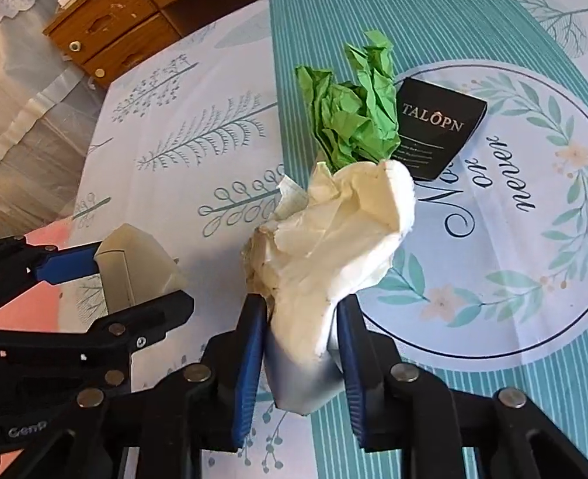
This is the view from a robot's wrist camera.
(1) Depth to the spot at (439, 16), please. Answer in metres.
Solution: It's 0.237 metres away.
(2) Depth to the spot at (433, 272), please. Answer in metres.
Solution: It's 0.176 metres away.
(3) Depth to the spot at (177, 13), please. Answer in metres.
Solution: It's 0.772 metres away.
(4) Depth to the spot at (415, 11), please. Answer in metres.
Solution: It's 0.249 metres away.
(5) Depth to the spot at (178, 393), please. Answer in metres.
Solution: It's 0.072 metres away.
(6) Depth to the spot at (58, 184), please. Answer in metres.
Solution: It's 1.182 metres away.
